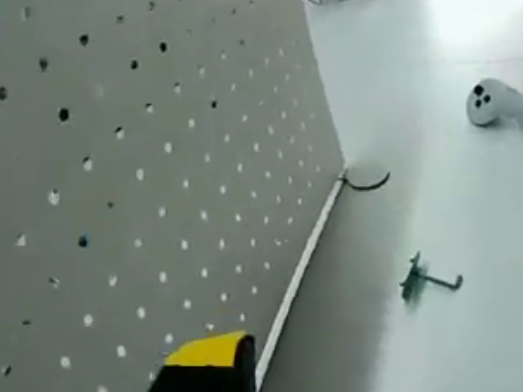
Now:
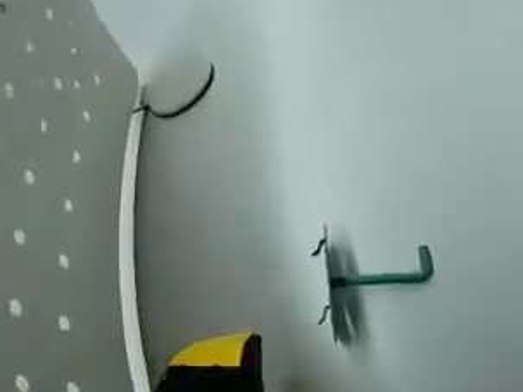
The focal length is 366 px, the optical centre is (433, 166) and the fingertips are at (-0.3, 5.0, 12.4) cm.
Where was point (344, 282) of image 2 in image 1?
[417, 275]
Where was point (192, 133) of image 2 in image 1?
[368, 204]
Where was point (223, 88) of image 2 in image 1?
[392, 186]
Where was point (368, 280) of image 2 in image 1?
[428, 278]
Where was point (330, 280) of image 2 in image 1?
[411, 271]
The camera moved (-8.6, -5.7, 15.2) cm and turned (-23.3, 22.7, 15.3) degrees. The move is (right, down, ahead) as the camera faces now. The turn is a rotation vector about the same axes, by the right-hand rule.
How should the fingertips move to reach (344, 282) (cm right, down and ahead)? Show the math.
Match in image 1: (417, 275)
Lens distortion: small
Without the rotation = (417, 275) rotated by (23.3, -22.7, -15.3) degrees = (276, 146)
Parallax in y = 146 − 282 = -136 px
Pixels from centre = 146 − 166 = -20 px
Depth = (focal length × move down − pixels from centre × move ahead) / parallax = (366 × (-5.7) − (-20) × 15.2) / (-136) = (-2086.2 − (-304)) / (-136) = -1782.2 / (-136) = 13.1 cm
Right of the camera ≈ -3.4 cm
Down from the camera ≈ 4.4 cm
Offset = (right, down, depth) − fingertips = (-3.4, 4.4, 13.1) − (-0.3, 5.0, 12.4) = (-3.1, -0.6, 0.7) cm
Between the fingers? maybe
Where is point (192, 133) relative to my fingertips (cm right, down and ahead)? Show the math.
Match in image 1: (368, 204)
Lens distortion: too large to triangulate
Depth by eye ≈ 17.4 cm
Right of the camera ≈ -13.7 cm
Down from the camera ≈ -1.9 cm
Offset = (right, down, depth) − fingertips = (-13.7, -1.9, 17.4) − (-0.3, 5.0, 12.4) = (-13.4, -6.9, 5.0) cm
Between the fingers? no
